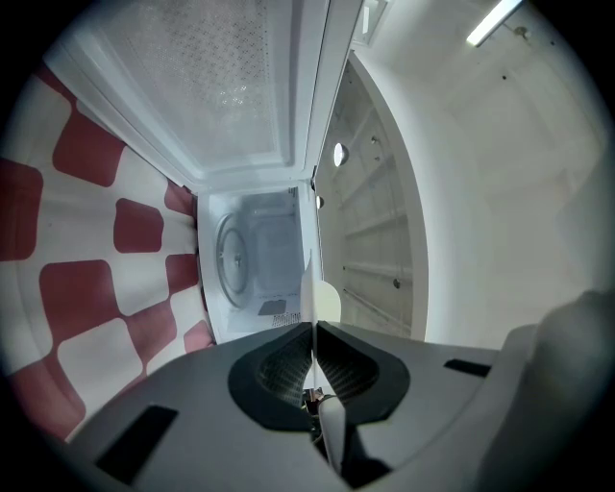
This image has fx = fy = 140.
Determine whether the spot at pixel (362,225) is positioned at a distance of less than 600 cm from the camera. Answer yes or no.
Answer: yes
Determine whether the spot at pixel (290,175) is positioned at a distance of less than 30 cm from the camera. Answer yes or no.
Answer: yes
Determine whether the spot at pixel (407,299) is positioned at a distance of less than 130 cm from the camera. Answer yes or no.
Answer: no
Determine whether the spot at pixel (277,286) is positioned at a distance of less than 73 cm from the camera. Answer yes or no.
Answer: yes
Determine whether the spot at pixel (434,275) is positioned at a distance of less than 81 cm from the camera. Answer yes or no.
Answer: no
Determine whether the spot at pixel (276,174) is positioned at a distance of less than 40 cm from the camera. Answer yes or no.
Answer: yes
